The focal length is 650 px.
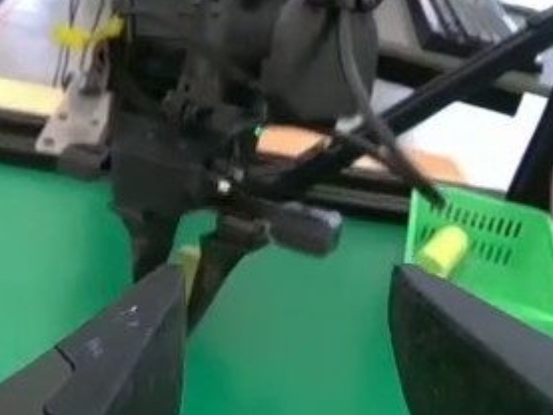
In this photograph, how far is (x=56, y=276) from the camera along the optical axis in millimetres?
435

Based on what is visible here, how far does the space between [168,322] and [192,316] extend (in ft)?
1.078

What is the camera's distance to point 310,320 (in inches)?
17.98

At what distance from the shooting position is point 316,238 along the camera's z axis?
1.238 feet

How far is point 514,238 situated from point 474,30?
1.420 ft

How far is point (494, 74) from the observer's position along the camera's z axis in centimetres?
52.4

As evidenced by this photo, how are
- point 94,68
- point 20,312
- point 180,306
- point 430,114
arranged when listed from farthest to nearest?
point 94,68 → point 430,114 → point 20,312 → point 180,306

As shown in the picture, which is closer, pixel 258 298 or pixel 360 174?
pixel 258 298

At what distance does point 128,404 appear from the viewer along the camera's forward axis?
0.228 ft

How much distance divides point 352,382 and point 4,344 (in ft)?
0.705

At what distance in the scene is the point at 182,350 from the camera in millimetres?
100

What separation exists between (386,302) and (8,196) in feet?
0.997

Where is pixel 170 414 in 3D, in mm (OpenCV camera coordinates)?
(-15, 29, 92)

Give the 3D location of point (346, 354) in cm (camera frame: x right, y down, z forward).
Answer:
(4.5, 9.7, 43.6)

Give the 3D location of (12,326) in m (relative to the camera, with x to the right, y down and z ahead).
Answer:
(-0.163, 0.073, 0.388)

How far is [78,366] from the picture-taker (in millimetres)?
69

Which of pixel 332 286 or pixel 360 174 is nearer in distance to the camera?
pixel 332 286

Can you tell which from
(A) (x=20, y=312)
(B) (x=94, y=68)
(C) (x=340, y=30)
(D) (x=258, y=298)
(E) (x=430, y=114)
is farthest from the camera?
(B) (x=94, y=68)

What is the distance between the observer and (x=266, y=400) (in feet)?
1.273

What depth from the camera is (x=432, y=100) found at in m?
0.535

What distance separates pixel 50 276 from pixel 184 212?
0.152m

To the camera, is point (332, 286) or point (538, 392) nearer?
point (538, 392)

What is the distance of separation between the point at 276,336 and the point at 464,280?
18.3 centimetres
